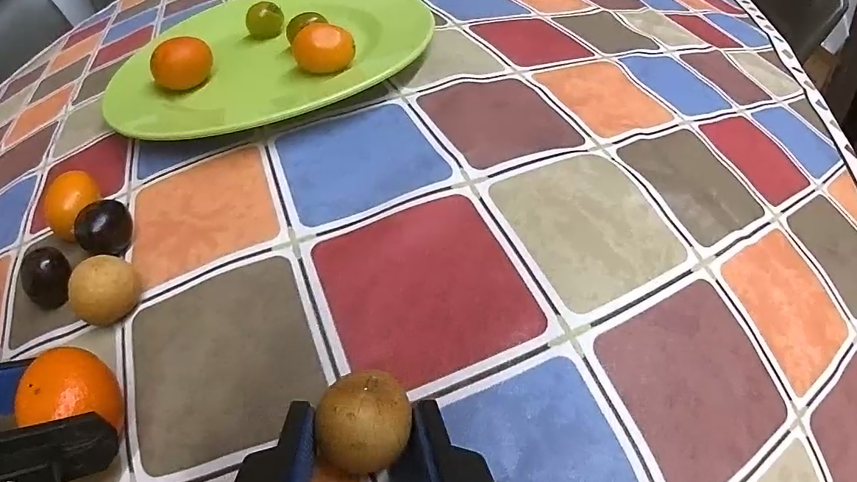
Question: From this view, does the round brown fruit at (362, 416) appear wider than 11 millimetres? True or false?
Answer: true

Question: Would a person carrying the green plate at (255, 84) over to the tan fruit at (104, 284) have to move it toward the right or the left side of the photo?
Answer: left

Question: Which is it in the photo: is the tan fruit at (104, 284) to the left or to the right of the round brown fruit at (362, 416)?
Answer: left

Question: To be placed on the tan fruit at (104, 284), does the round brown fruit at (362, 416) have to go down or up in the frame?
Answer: up

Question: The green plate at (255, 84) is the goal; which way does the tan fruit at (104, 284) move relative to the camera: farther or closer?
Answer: farther

